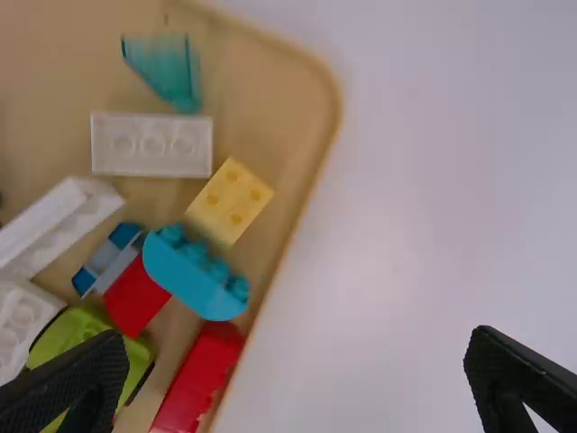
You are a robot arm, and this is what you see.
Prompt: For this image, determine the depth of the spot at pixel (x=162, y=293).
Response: 18.7 cm

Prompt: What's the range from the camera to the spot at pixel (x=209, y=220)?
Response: 19.2 cm

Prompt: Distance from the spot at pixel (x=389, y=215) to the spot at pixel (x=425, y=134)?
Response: 5.4 cm

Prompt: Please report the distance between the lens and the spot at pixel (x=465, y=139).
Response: 21.8 cm

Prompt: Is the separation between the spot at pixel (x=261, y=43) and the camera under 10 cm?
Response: no

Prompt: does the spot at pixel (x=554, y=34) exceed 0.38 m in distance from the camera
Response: no

